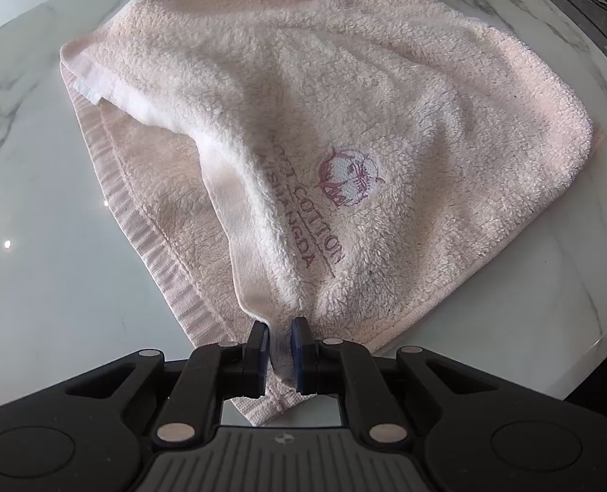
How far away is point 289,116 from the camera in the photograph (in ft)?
0.620

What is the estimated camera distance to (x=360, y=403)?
0.070m

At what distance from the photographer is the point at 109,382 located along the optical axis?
74 mm

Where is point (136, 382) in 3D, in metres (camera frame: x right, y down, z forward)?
(-0.038, 0.032, 0.073)

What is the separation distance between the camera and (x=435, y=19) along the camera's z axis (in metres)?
0.243

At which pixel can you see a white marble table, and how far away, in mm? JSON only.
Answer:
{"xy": [8, 211], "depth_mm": 175}

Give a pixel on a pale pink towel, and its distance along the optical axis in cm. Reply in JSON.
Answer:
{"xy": [324, 114], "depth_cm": 19.1}

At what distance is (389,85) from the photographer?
0.201 meters

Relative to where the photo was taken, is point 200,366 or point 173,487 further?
point 200,366

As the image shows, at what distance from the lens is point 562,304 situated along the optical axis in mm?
176

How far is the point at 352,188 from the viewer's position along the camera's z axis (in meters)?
0.174

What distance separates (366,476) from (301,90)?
194mm

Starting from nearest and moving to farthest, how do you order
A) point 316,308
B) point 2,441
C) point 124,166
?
point 2,441 → point 316,308 → point 124,166

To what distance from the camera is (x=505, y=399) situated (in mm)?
64

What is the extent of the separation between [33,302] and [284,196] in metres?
0.150

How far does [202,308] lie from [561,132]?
254 millimetres

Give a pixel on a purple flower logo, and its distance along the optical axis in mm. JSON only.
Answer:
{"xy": [349, 178], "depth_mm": 177}

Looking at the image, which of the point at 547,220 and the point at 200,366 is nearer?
the point at 200,366

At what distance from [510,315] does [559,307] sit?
4.2 cm

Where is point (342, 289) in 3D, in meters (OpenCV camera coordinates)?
(0.017, 0.019, 0.156)
